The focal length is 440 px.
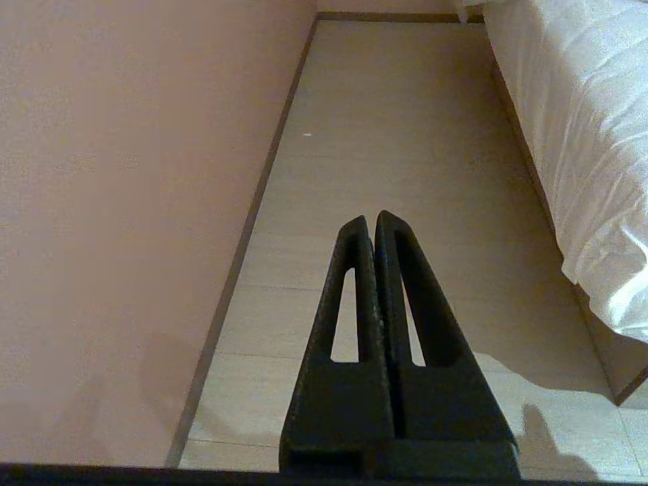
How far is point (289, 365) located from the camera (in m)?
0.96

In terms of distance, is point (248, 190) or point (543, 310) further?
point (248, 190)

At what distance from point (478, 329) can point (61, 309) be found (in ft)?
2.74

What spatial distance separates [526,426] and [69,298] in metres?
0.82

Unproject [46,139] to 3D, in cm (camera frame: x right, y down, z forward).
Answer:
(-29.7, -11.1, 47.7)

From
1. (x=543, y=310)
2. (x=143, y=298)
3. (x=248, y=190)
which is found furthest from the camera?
(x=248, y=190)

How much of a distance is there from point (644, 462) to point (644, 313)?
387 mm

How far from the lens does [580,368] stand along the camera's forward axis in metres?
0.93

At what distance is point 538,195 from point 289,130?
2.845 feet

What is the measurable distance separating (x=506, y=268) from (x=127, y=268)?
0.90m

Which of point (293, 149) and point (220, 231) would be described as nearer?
point (220, 231)

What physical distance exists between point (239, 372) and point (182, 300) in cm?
22.7

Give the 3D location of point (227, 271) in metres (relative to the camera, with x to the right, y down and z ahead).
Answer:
(-0.231, 0.069, 1.077)

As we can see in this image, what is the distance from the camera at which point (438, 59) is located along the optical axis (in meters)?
1.94

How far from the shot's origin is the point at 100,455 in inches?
23.52

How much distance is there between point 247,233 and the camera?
1.22 meters

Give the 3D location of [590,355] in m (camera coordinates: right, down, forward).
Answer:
(0.590, 0.248, 0.947)

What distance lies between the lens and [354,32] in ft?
7.14

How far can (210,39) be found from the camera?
91.1 centimetres

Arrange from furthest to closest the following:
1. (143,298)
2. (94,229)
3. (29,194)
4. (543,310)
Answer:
1. (543,310)
2. (143,298)
3. (94,229)
4. (29,194)

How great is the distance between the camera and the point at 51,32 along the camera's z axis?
0.48 meters

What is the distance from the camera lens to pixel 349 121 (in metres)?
1.62

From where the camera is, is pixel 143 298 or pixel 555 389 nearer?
pixel 143 298
